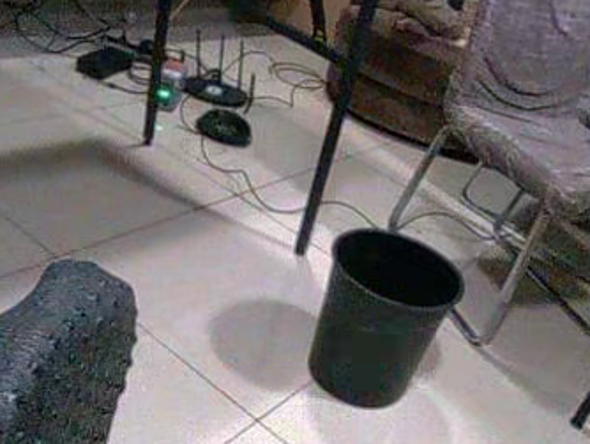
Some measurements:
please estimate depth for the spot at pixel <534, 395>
About 1.41 m.
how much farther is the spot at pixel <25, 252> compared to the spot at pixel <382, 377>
About 0.20 m.
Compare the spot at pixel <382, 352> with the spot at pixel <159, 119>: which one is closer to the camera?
The spot at pixel <382, 352>.
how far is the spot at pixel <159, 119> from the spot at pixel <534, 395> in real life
About 1.28 m.
